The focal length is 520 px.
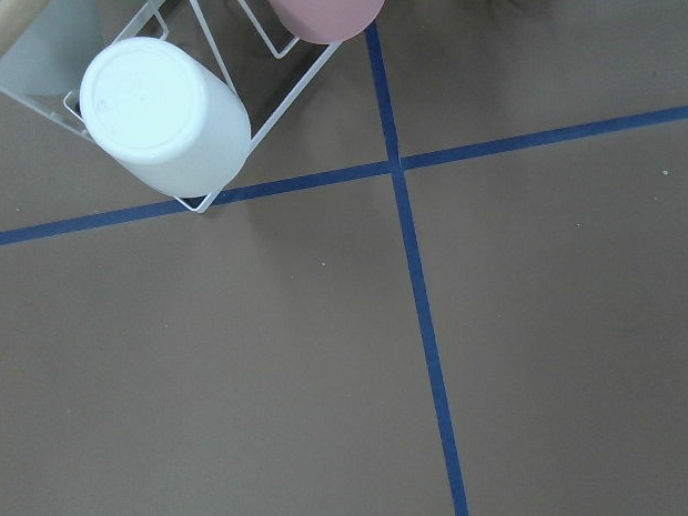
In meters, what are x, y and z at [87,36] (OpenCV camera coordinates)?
(-0.149, -0.129, 0.299)

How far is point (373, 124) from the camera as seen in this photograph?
15.45 inches

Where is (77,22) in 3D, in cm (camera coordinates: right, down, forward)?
(-14.9, -13.2, 28.8)

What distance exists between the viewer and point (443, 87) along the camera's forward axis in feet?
1.29

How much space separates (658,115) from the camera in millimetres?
389

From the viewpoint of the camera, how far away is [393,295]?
0.39 m

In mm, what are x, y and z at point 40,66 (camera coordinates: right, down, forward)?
(-168, -106, 284)

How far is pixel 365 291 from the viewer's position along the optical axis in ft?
1.28

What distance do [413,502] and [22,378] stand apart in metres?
0.31

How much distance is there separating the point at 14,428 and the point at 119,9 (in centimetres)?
33.0

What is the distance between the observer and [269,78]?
39.4cm

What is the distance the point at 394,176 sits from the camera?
0.39m

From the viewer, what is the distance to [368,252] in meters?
0.39

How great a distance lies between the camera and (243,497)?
38.6 cm

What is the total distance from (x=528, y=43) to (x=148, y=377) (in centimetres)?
38.4

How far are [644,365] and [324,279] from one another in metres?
0.25

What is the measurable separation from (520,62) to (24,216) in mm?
396

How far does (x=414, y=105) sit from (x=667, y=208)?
20.5 centimetres
